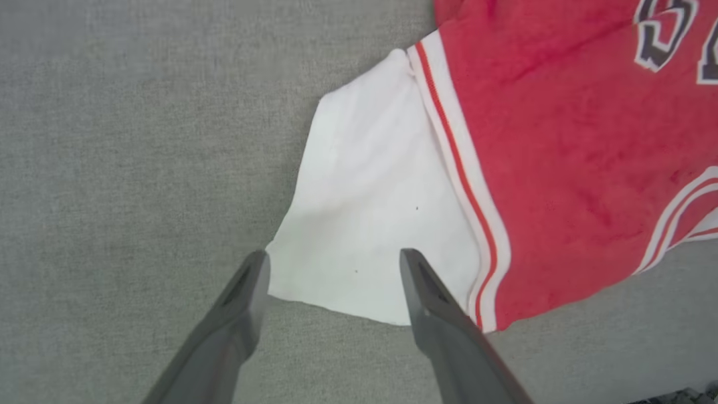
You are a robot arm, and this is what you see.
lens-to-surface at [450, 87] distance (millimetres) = 167
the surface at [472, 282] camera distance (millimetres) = 180
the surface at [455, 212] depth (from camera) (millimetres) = 176
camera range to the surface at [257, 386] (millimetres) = 167
